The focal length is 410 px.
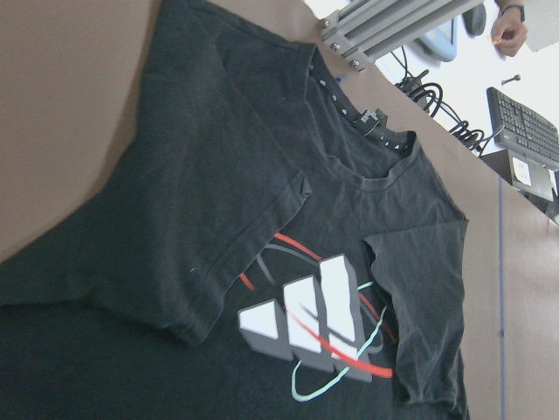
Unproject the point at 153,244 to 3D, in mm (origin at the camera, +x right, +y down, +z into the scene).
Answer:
(-90, 23, 288)

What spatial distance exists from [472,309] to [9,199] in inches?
21.94

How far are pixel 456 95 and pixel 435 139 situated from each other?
370 millimetres

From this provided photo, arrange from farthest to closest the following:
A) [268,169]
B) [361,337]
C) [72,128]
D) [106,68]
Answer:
[361,337]
[268,169]
[106,68]
[72,128]

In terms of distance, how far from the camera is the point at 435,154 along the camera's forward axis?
572mm

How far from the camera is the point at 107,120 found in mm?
286

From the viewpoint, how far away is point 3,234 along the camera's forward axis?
23.6cm

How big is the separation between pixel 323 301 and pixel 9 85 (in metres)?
0.297

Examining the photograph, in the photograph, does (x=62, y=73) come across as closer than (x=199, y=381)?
Yes

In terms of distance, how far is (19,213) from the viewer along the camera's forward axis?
0.243 m

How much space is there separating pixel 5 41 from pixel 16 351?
18.8 cm

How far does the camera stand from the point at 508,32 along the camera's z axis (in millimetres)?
1094

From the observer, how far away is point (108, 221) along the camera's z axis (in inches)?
10.64

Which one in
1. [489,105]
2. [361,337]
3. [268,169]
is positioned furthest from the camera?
[489,105]

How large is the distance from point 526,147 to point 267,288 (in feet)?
3.235

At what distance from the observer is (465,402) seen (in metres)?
0.502

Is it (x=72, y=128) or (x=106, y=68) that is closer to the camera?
(x=72, y=128)

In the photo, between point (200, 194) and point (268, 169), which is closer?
point (200, 194)

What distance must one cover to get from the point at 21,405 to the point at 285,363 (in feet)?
0.631

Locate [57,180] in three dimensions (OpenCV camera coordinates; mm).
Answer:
(-142, -20, 259)

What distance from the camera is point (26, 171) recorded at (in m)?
0.249

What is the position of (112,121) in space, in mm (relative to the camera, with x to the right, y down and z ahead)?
(-119, -64, 288)

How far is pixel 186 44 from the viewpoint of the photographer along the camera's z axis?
0.334 m
